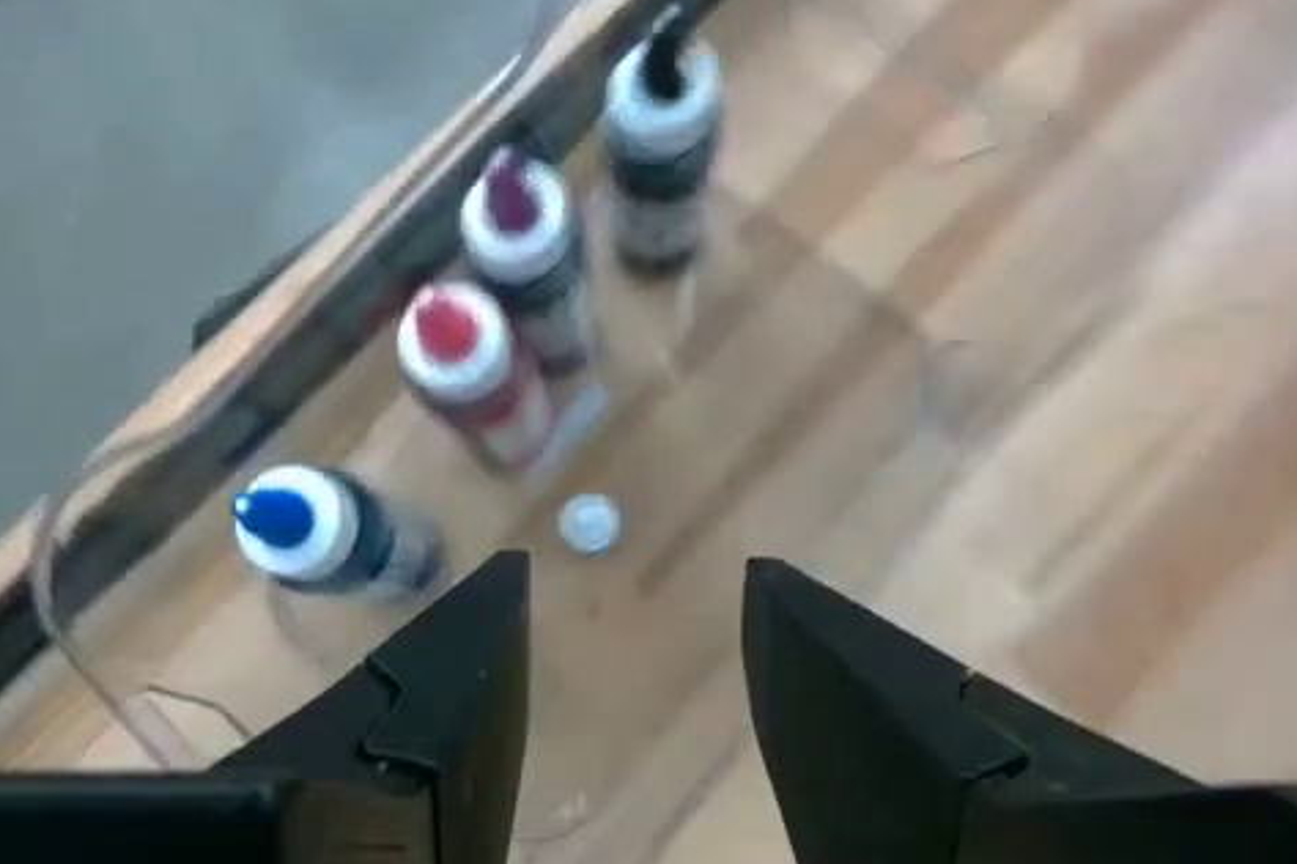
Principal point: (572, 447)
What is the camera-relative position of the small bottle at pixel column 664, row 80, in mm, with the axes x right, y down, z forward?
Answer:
25, -101, 243
